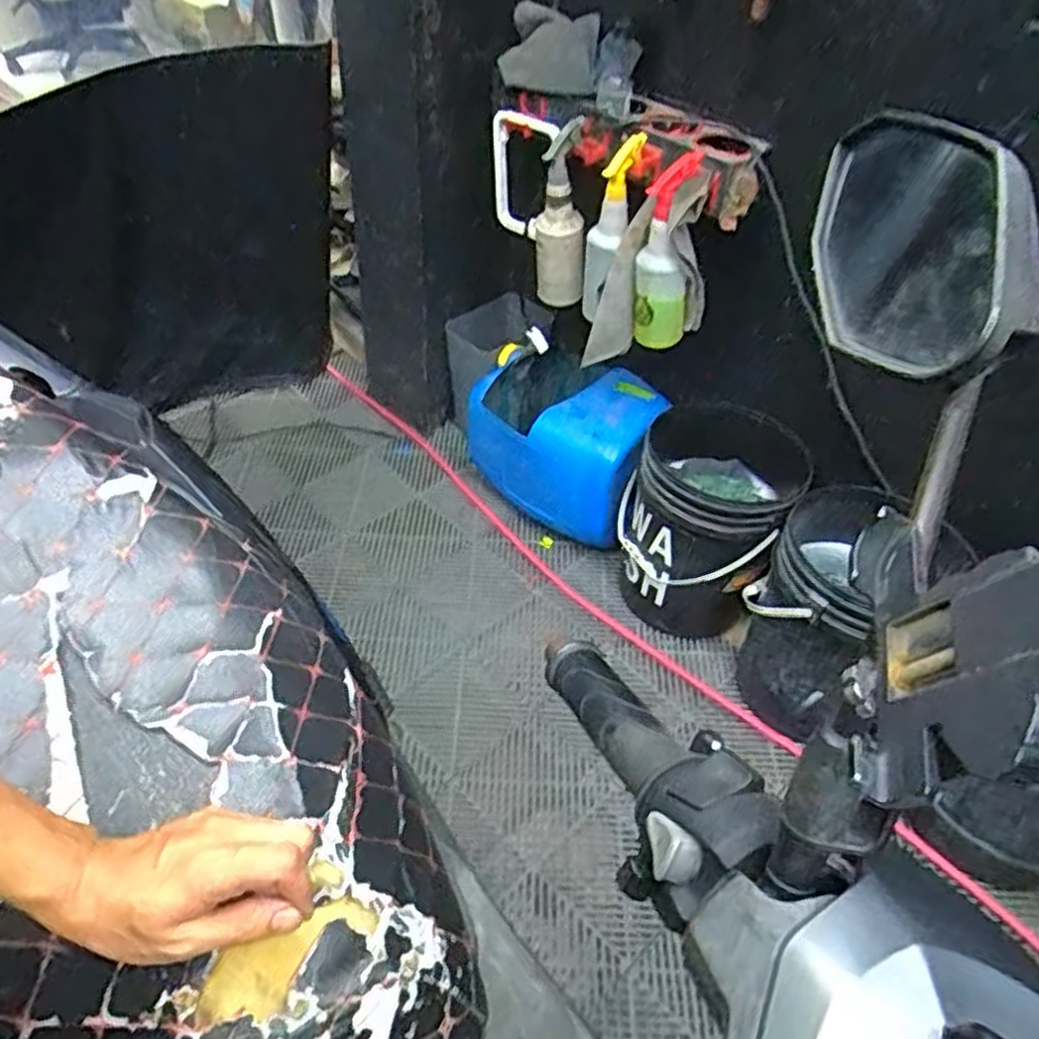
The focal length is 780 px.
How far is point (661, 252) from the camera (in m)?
1.24
